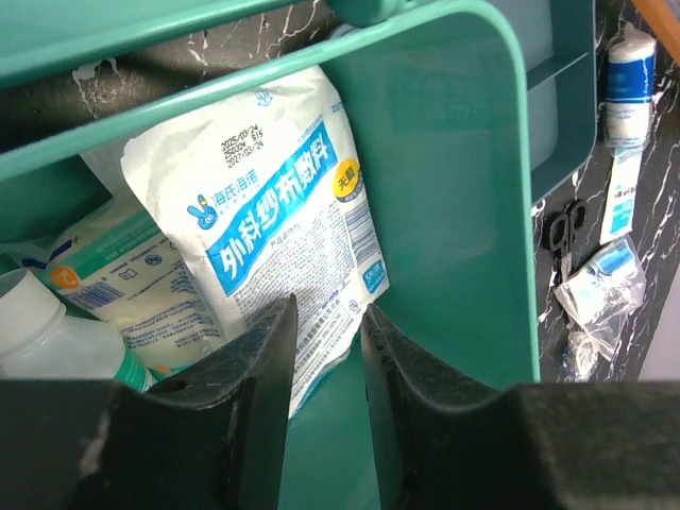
Gust hitting the small white bottle located at (46, 344) on its outward-facing side: would it move left or right in the photo?
[a] left
[b] right
[b]

For someone standing in front of the camera and facing it, is the small white bottle located at (46, 344) to their right or left?
[a] right
[b] left
[a]

If the items were numbered upward starting from the bottom of the picture, which of the small white bottle located at (46, 344) or the white gauze packet located at (249, 180) gets the larger number?
[a] the white gauze packet
[b] the small white bottle
[a]

